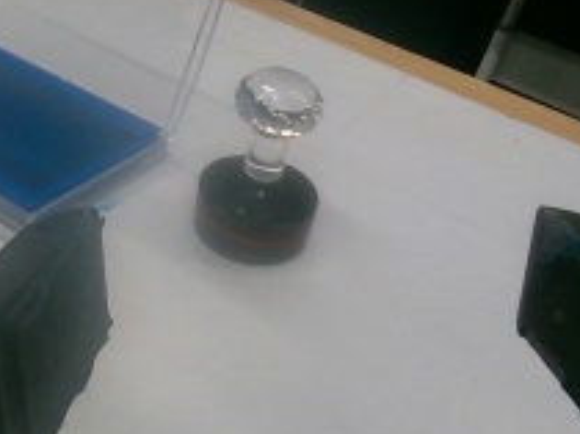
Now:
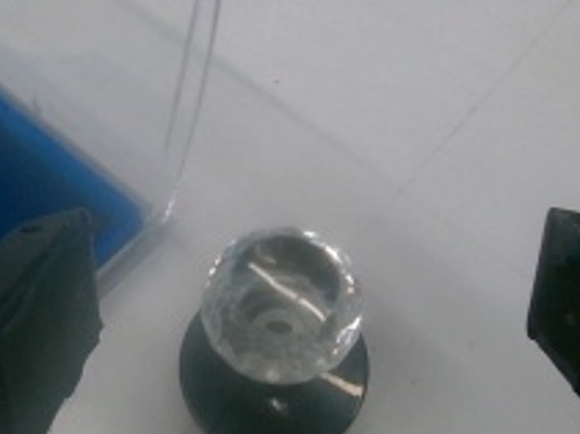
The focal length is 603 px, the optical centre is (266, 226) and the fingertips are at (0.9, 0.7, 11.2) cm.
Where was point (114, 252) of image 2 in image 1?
[135, 152]
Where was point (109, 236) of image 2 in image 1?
[131, 144]
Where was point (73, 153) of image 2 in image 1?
[103, 101]
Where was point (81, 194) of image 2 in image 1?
[110, 123]
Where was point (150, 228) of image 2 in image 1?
[161, 141]
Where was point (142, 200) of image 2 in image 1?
[155, 125]
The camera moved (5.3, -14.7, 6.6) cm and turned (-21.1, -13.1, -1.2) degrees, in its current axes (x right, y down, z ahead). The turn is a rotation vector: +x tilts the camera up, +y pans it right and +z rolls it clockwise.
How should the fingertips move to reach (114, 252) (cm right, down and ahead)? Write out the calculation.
Match in image 1: (135, 152)
Lens distortion: small
With the camera's turn undone = (135, 152) rotated by (21.1, 13.1, 1.2) degrees = (273, -93)
Disparity in y = -93 - 252 = -345 px
Pixels from centre = -93 - 226 = -319 px
Depth = (focal length * move down - pixels from centre * move ahead) / disparity = (603 * (-14.7) - (-319) * 6.6) / (-345) = (-8864.1 - (-2105.4)) / (-345) = -6758.7 / (-345) = 19.6 cm
Right of the camera = (x - centre x) * depth / focal length = (114 - 266) * 19.6 / 603 = -4.9 cm
Down from the camera = (y - centre y) * depth / focal length = (252 - 226) * 19.6 / 603 = 0.8 cm
From the fingertips = (right, down, depth) - fingertips = (-4.9, 0.8, 19.6) - (0.9, 0.7, 11.2) = (-5.8, 0.1, 8.4) cm
Would the fingertips close on that exact spot? no
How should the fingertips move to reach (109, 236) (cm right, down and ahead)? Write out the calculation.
Match in image 1: (131, 144)
Lens distortion: small
With the camera's turn undone = (131, 144) rotated by (21.1, 13.1, 1.2) degrees = (269, -103)
Disparity in y = -103 - 236 = -339 px
Pixels from centre = -103 - 226 = -329 px
Depth = (focal length * move down - pixels from centre * move ahead) / disparity = (603 * (-14.7) - (-329) * 6.6) / (-339) = (-8864.1 - (-2171.4)) / (-339) = -6692.7 / (-339) = 19.7 cm
Right of the camera = (x - centre x) * depth / focal length = (109 - 266) * 19.7 / 603 = -5.1 cm
Down from the camera = (y - centre y) * depth / focal length = (236 - 226) * 19.7 / 603 = 0.3 cm
From the fingertips = (right, down, depth) - fingertips = (-5.1, 0.3, 19.7) - (0.9, 0.7, 11.2) = (-6.0, -0.4, 8.5) cm
Would the fingertips close on that exact spot? no
